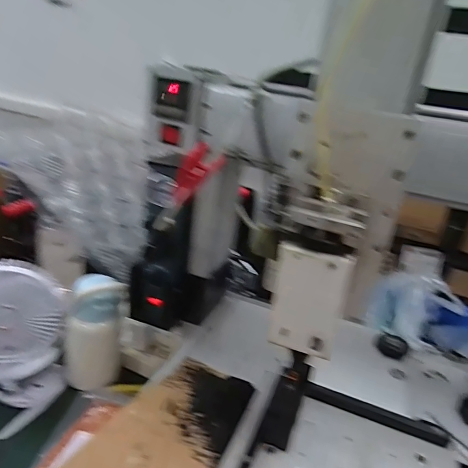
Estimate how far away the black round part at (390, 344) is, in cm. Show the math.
Edge pixels: (376, 340), (407, 352)
Physical span ≈ 4.8 cm
Span in the image = √((407 − 376)² + (352 − 340)²) = 33 px
Focal length ≈ 400 px
Distance = focal length × physical span / span in the image = 400 × 4.8 / 33 = 58.2 cm
